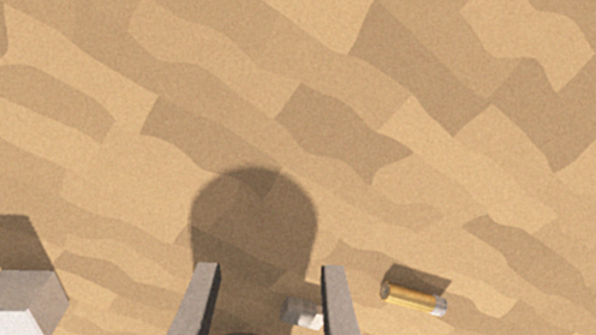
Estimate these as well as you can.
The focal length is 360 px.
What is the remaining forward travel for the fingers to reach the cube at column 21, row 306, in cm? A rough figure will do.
Estimated 3 cm.

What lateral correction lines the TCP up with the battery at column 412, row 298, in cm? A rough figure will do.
From here, 10 cm right.

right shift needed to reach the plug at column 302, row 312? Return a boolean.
true

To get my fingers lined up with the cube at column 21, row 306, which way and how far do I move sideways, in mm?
From here, 160 mm left.

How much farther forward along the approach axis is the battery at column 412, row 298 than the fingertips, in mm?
About 63 mm along the axis.

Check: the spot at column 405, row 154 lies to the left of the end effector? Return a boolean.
false

